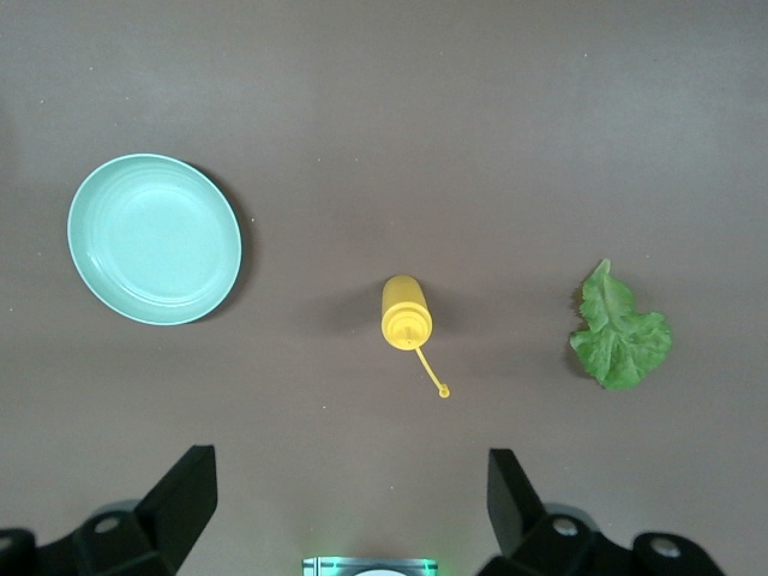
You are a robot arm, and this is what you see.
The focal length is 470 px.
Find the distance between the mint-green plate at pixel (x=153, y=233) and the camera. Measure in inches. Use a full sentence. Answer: The distance from the camera to the mint-green plate at pixel (x=153, y=233) is 21.6 inches.
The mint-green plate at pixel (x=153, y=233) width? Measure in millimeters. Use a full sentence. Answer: Edge to edge, the mint-green plate at pixel (x=153, y=233) spans 197 millimeters.
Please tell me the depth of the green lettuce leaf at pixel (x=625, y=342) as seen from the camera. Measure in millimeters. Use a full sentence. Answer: The green lettuce leaf at pixel (x=625, y=342) sits 573 millimeters from the camera.
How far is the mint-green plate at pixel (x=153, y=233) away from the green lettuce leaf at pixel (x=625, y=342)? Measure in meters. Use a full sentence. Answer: The mint-green plate at pixel (x=153, y=233) and the green lettuce leaf at pixel (x=625, y=342) sit about 0.590 meters from each other.
